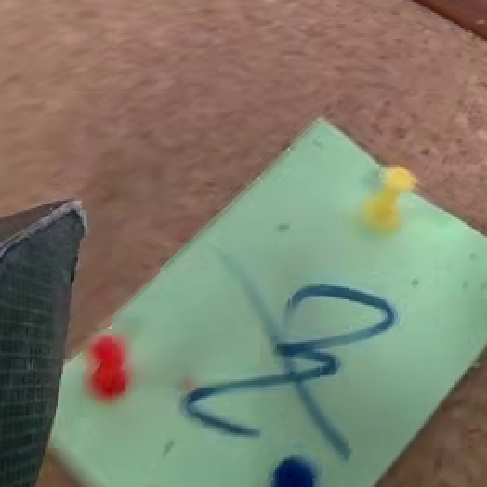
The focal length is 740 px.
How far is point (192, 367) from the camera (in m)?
0.126
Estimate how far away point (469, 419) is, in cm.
12.6
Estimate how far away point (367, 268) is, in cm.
13.8
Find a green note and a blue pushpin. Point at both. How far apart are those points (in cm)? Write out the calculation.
Green note: pixel (183, 486), depth ≈ 11.6 cm
Blue pushpin: pixel (294, 478), depth ≈ 11.7 cm
Gap across the image ≈ 1.8 cm
Depth gap = 11.7 - 11.6 = 0.1 cm
Total distance = sqrt(gap across the image^2 + depth gap^2) = sqrt(1.8^2 + 0.1^2) = 1.8 cm
